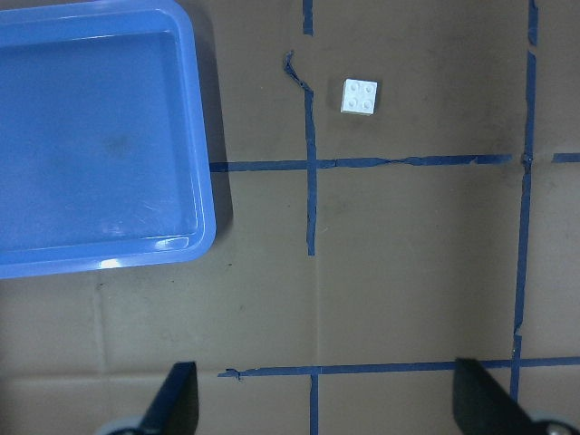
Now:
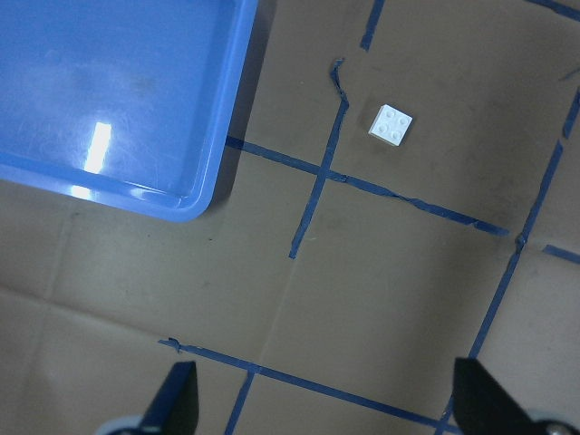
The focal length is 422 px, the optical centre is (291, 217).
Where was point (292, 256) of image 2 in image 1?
[311, 253]
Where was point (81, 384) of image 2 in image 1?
out of view
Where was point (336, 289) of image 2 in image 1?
[365, 269]
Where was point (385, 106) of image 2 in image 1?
[347, 81]
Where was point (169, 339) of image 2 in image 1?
[227, 370]
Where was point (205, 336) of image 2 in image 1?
[258, 356]
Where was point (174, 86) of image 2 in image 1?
[146, 135]
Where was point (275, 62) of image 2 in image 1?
[230, 79]
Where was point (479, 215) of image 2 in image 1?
[477, 150]
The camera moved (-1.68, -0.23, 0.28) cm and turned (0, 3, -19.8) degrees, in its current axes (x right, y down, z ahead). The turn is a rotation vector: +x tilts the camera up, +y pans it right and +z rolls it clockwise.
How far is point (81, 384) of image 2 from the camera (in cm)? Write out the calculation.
Match in image 1: out of view, so can't triangulate
Depth by eye ≈ 49.3 cm
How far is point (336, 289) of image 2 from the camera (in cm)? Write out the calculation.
Match in image 1: (365, 269)
Lens distortion: small
Corrected for the turn = (365, 269) rotated by (0, -3, 19.8) degrees = (321, 287)
Parallax in x = 321 − 336 = -15 px
Pixels from centre = 321 − 291 = 30 px
Depth = (focal length × move right − pixels from centre × move ahead) ÷ parallax = (422 × (-1.68) − 30 × 0.28) ÷ (-15) = (-708.96 − 8.4) ÷ (-15) = -717.36 ÷ (-15) = 47.8 cm
